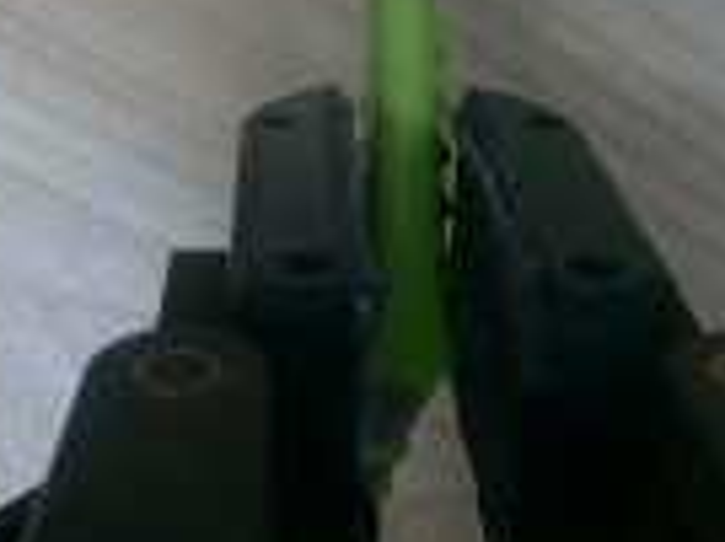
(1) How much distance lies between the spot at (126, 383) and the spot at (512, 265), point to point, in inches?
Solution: 1.1
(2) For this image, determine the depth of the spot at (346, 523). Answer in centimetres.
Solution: 8.2
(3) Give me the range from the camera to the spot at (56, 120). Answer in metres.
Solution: 0.130
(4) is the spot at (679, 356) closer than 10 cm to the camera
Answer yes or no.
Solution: Yes
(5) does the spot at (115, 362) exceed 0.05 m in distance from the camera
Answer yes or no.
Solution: Yes
